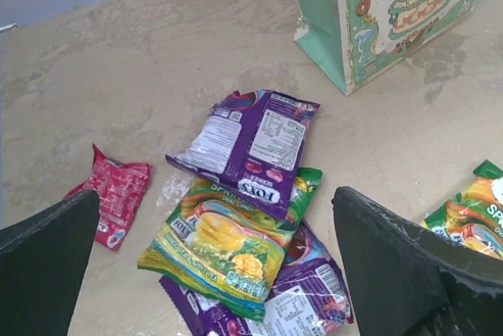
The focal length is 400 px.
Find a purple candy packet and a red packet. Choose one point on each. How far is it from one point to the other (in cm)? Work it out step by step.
Purple candy packet: pixel (248, 146), depth ≈ 42.6 cm
Red packet: pixel (119, 183), depth ≈ 45.8 cm
Gap across the image ≈ 15.4 cm
Depth gap = 45.8 - 42.6 = 3.2 cm
Straight-line distance = √(gap across the image² + depth gap²) = √(15.4² + 3.2²) = 15.7 cm
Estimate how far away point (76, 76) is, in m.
0.559
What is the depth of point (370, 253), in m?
0.109
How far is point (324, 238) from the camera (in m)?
0.419
